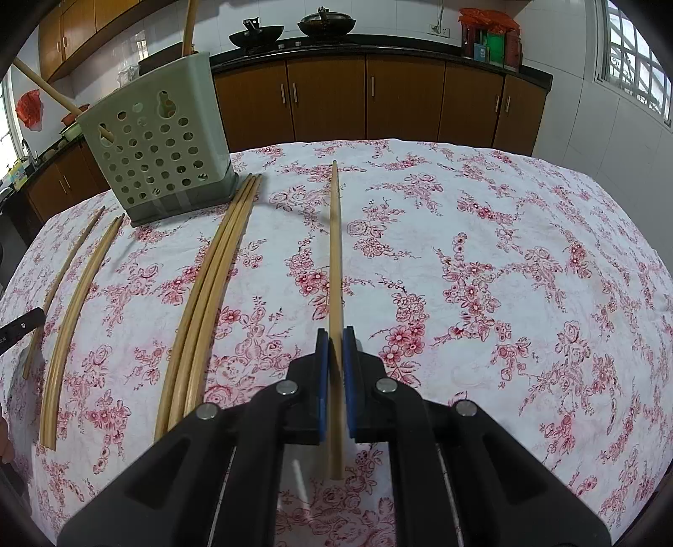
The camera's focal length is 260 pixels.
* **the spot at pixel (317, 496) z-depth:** 3.1 in
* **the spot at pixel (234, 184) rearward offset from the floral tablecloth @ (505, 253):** 2.6 in
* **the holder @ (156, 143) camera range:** 6.2 in
